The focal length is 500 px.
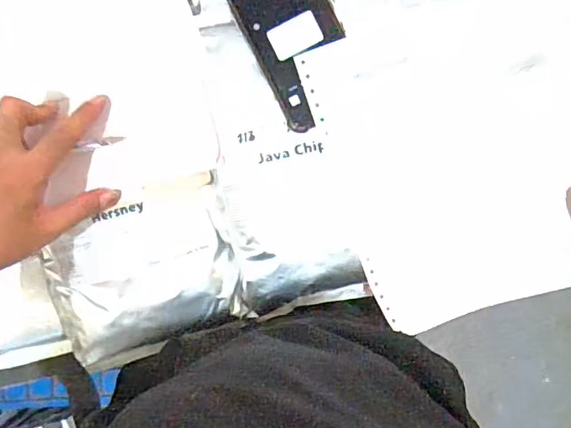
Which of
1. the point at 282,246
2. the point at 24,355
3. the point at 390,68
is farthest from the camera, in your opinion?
the point at 24,355

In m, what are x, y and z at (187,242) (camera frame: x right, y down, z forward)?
(-0.093, 0.028, 0.492)

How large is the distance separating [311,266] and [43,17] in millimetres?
323

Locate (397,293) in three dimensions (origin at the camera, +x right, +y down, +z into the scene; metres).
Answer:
(0.107, 0.076, 0.468)

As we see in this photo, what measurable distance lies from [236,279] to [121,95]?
0.656 feet

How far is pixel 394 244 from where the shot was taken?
18.43 inches

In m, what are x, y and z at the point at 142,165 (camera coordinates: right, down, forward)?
(-0.130, -0.044, 0.477)

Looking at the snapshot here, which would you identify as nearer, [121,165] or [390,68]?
[390,68]

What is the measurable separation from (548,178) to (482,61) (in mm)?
121

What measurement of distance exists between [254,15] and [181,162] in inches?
5.74

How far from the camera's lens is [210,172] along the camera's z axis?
18.70 inches

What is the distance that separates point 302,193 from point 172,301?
0.168 m

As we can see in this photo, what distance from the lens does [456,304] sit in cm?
46.0

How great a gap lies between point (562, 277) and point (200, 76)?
0.378 m

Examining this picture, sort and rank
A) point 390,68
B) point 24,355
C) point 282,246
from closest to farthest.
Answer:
point 390,68 → point 282,246 → point 24,355

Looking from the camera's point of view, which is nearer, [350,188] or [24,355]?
[350,188]

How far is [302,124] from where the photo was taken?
44.3cm

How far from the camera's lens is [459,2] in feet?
1.358

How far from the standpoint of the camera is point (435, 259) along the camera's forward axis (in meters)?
0.464

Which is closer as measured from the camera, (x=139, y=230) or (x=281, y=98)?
(x=281, y=98)

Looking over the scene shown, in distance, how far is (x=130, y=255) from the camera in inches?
19.61

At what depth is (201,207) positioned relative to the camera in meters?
0.487

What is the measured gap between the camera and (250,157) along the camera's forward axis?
1.506 feet
